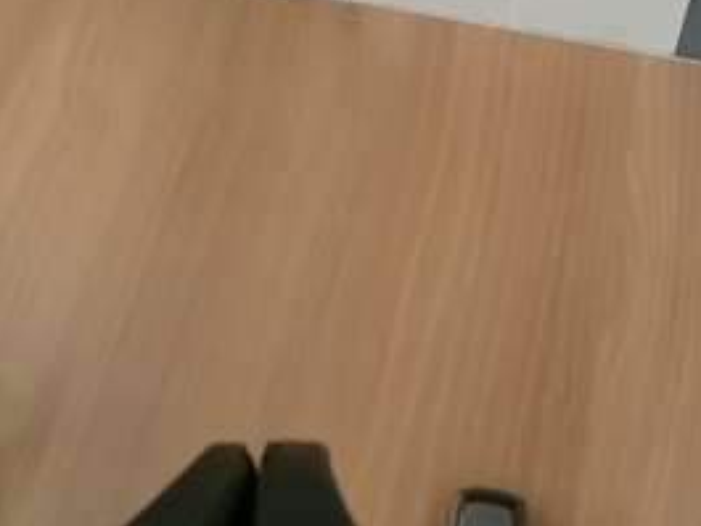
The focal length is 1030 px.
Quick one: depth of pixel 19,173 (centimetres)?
43.3cm
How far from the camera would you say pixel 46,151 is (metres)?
0.437m
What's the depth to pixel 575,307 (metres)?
0.398m
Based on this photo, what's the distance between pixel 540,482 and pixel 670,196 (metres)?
0.130m
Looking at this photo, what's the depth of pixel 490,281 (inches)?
15.9in
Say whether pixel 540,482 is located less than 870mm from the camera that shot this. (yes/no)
Yes
